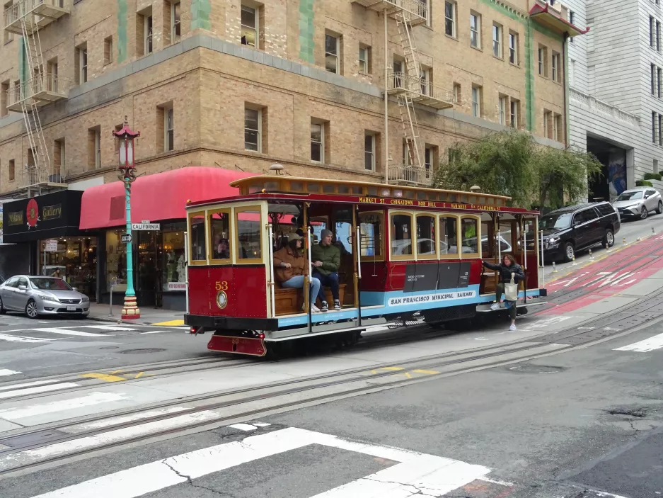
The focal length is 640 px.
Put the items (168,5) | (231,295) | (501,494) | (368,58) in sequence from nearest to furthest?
(501,494)
(231,295)
(168,5)
(368,58)

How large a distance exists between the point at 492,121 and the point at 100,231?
20.7 m

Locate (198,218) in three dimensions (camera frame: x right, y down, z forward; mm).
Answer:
(-2415, -552, 11697)

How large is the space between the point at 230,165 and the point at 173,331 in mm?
6915

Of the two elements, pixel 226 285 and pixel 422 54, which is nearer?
pixel 226 285

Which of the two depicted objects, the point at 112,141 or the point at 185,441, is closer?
the point at 185,441

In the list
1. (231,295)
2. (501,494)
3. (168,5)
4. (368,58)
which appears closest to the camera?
(501,494)

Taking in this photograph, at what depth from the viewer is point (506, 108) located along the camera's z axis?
36.2 m

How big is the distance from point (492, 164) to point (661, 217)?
15.9 meters

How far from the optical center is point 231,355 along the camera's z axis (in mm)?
11884

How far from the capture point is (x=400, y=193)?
12781 millimetres

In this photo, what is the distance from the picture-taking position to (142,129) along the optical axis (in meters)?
23.7

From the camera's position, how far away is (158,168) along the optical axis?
2296 centimetres

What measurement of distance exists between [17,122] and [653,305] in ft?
94.3

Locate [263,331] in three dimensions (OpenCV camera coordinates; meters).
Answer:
(-1.15, 1.40, 10.86)

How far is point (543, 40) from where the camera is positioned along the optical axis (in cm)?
3937

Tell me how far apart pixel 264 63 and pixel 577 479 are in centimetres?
2066

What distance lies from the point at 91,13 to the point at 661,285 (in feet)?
77.9

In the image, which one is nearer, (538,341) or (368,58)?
(538,341)

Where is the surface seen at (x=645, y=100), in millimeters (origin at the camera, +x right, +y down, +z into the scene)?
(26497, -12474, 54329)

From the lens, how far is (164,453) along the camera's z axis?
5692mm

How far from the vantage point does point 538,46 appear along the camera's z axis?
39.0 m

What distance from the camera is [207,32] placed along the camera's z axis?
2175cm
